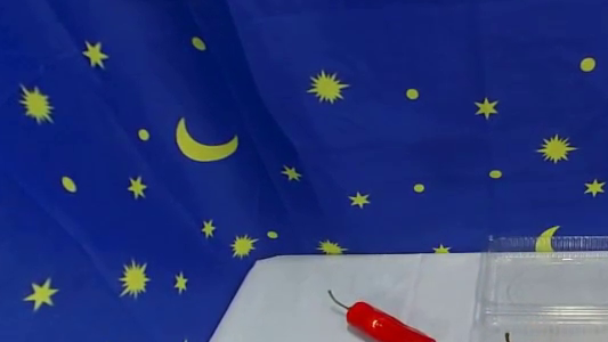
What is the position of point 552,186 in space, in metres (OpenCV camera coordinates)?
(0.299, 0.013, 0.623)

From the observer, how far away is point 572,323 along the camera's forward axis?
0.552 m

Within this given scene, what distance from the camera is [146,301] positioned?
0.602 metres

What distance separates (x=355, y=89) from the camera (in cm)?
61.3

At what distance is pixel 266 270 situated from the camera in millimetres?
805

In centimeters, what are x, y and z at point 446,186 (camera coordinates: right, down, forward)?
(17.3, 1.7, 66.8)

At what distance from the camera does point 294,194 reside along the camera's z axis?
0.732 meters

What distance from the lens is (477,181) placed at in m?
0.651

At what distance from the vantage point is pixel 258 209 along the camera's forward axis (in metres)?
0.785

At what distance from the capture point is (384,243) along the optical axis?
761mm

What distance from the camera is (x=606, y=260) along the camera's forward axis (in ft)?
2.040
